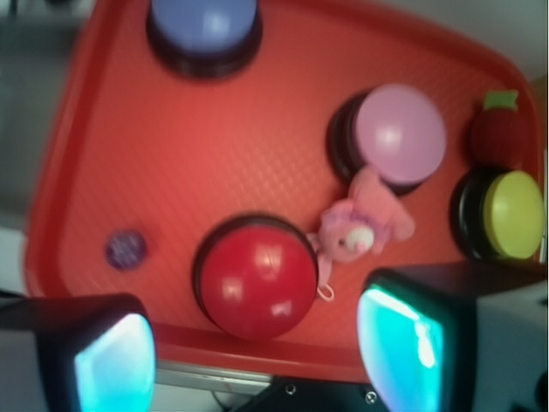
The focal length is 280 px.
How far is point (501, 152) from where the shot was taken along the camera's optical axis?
8.01 inches

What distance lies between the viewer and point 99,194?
190 mm

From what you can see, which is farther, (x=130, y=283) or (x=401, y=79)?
(x=401, y=79)

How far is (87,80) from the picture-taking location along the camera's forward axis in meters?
0.184

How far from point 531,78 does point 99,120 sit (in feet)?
1.288

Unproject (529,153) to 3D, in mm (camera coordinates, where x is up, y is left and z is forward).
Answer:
(54, -258, 245)

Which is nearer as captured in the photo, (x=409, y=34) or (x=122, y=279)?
(x=122, y=279)

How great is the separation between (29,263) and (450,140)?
32.6 centimetres

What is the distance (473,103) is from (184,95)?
0.811 feet

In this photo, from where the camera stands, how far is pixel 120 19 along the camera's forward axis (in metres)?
0.196

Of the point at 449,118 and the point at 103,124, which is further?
the point at 449,118

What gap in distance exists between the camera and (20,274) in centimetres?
18.1

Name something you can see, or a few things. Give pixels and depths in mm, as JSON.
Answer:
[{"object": "plush strawberry", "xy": [498, 132], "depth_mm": 203}, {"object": "red button", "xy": [256, 279], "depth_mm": 159}]

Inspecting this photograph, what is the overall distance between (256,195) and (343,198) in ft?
0.215

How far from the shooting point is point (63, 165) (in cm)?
17.9

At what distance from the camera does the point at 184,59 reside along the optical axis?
19.0cm

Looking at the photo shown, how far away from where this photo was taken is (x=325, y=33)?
218 mm

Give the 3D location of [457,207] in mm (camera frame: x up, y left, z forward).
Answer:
(2, -157, 218)
